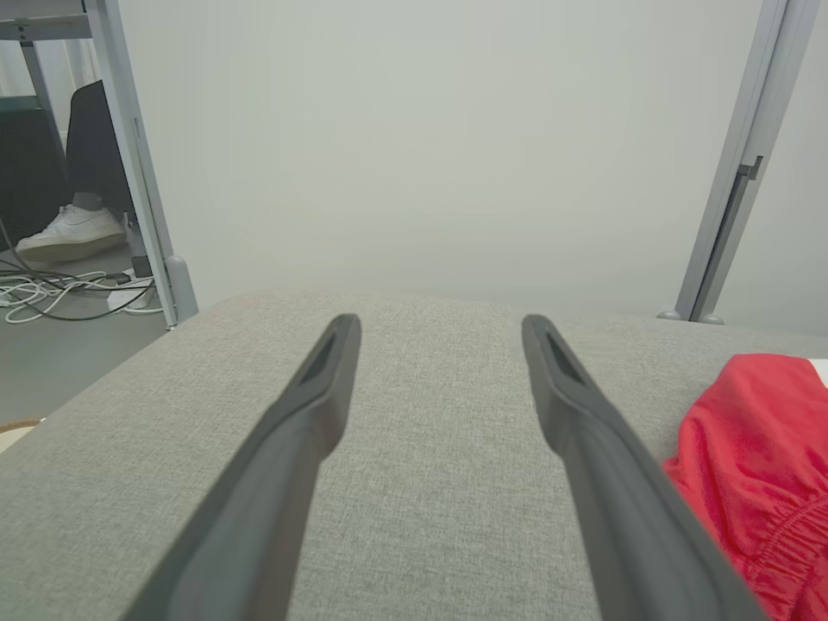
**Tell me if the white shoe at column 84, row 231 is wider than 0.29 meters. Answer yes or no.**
no

